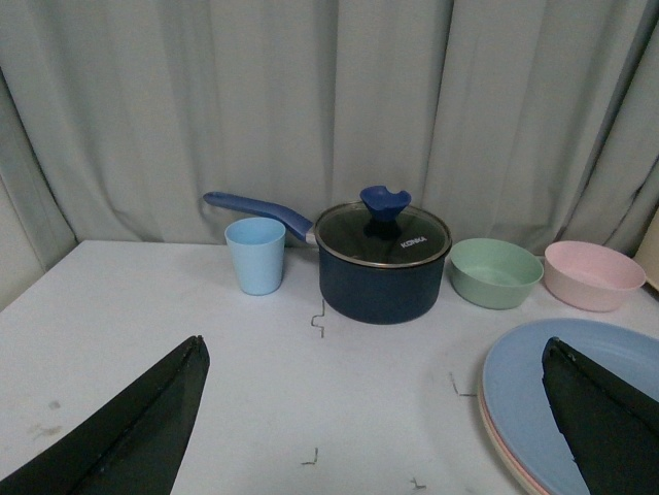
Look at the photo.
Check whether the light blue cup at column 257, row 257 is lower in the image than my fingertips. no
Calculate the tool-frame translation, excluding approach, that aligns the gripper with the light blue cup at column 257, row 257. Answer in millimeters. left: 96 millimeters, down: 189 millimeters
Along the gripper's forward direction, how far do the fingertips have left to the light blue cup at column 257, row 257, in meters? 0.36 meters
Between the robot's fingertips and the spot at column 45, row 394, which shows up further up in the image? the robot's fingertips
